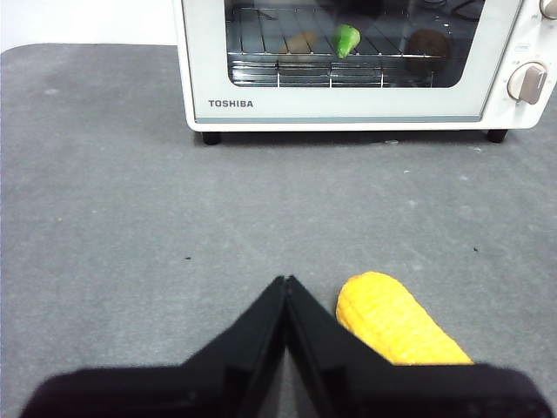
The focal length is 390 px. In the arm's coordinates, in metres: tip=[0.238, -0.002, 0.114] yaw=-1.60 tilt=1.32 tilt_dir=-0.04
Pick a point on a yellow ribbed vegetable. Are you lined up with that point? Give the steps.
Yellow ribbed vegetable: pixel (397, 320)
Spot straight below the gripper: below the picture
Error right in the picture: about 0.058 m
Error up in the picture: about 0.047 m
Picture right, in the arm's axes = (cos(yaw), sin(yaw)) = (cos(-1.60), sin(-1.60)) = (-0.029, -1.000)
Picture up, in the arm's axes = (-sin(yaw), cos(yaw)) = (1.000, -0.029)
Move = error right * picture right + error up * picture up = 0.058 * (-0.029, -1.000) + 0.047 * (1.000, -0.029) = (0.045, -0.059) m
Goal = tip + move = (0.238, -0.002) + (0.045, -0.059) = (0.283, -0.061) m
Distance to move = sqrt(0.045^2 + (-0.059)^2) = 0.074 m
Lined up (within 0.02 m)? 0.074 >= 0.02, so no
